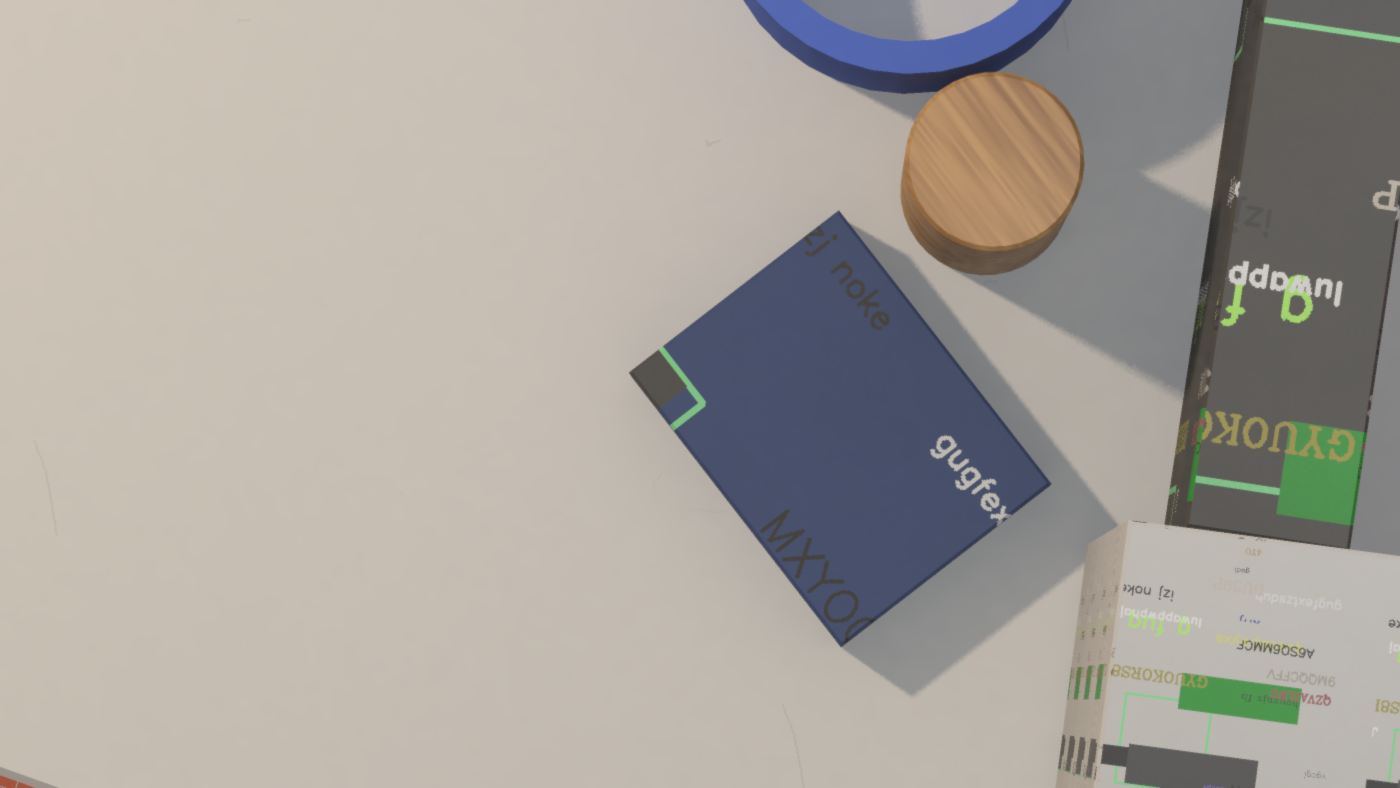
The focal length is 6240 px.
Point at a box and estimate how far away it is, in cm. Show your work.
Location: (840, 428)
Endpoints: (733, 291), (946, 565)
Span in the image = sqrt((946 - 733)^2 + (565 - 291)^2) = 347 px
Actual span: about 8.1 cm
Depth = focal length * actual span / span in the image = 6240 * 8.1 / 347 = 145.7 cm
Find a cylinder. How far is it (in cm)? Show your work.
Location: (990, 173)
Endpoints: (910, 133), (1068, 212)
Span in the image = sqrt((1068 - 910)^2 + (212 - 133)^2) = 177 px
Actual span: about 4.0 cm
Depth = focal length * actual span / span in the image = 6240 * 4.0 / 177 = 141.0 cm
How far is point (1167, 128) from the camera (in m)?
1.484
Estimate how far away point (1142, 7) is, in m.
1.486
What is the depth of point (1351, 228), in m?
1.390
